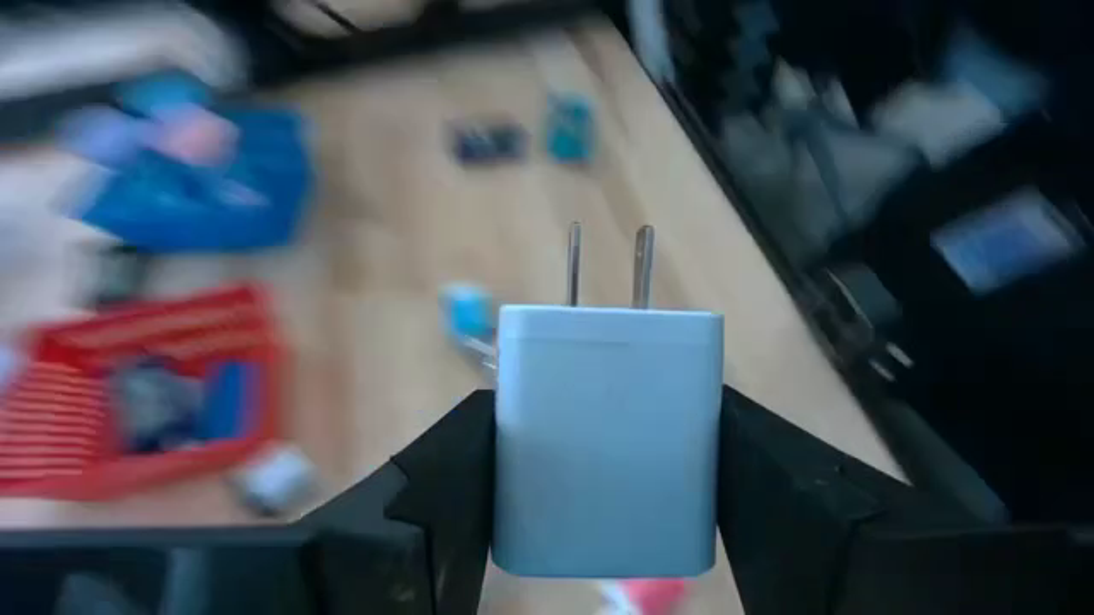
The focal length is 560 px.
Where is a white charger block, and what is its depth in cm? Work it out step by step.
Position in the image: (609, 369)
Opposite edges: (604, 576), (611, 308)
Size in the image = √((611 − 604)² + (576 − 308)²) = 268 px
Actual size ≈ 4.3 cm
Distance = focal length × actual size ÷ size in the image = 560 × 4.3 ÷ 268 = 9.0 cm
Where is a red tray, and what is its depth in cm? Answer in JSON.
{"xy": [62, 460], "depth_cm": 32.9}
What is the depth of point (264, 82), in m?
0.554
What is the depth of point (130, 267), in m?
0.435
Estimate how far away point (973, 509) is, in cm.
31.9
